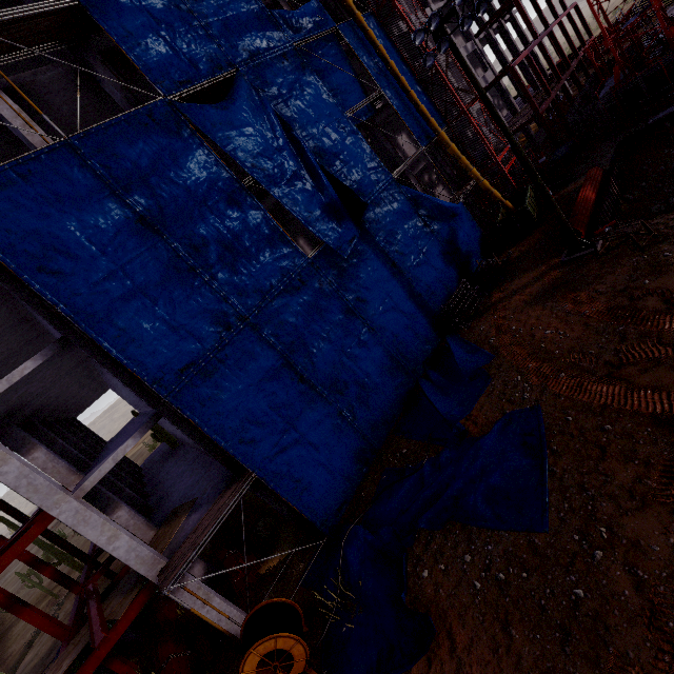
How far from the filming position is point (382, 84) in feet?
65.1

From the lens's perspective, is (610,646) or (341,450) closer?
(610,646)

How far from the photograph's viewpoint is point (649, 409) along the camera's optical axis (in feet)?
27.4

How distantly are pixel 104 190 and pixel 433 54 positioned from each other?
12.6 meters

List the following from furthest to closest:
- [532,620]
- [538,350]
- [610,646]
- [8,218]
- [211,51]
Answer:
[211,51] → [538,350] → [8,218] → [532,620] → [610,646]

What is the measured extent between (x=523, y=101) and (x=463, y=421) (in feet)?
127

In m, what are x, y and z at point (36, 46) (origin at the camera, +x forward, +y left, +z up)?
(12.28, 10.96, 10.57)

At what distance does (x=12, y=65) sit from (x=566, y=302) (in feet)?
87.2

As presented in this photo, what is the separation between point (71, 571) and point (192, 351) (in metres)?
63.1

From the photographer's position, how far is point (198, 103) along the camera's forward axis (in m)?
14.8

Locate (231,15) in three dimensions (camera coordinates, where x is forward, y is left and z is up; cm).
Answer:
(1512, 475, 1444)

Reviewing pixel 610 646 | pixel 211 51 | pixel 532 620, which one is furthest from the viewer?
pixel 211 51

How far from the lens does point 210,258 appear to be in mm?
12523

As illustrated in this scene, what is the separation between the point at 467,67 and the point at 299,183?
7.81 metres

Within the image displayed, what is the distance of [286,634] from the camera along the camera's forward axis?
8.79 metres

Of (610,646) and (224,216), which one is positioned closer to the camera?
(610,646)

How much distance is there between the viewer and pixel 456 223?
20.8 meters

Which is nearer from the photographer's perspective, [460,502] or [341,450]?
[460,502]

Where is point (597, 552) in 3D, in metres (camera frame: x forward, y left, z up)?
(6.91, -5.35, -4.42)

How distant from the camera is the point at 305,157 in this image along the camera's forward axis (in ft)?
50.3

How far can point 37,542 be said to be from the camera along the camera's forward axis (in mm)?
25672

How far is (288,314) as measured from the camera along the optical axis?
1376cm

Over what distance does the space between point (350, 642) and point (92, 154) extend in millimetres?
16806
